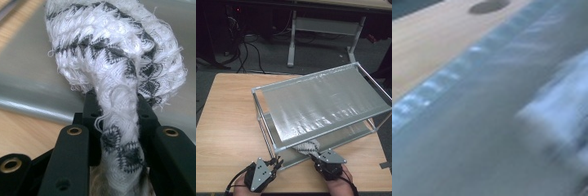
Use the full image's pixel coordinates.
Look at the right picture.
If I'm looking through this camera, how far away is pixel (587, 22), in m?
0.434 m.

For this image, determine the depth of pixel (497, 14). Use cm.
Depth: 52.0 cm.

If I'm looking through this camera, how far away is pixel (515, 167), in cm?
Looks like 26.6 cm.

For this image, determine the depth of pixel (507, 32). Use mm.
About 461 mm from the camera.

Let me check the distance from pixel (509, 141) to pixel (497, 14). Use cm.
Around 25.8 cm.

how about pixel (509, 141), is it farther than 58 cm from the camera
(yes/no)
No.

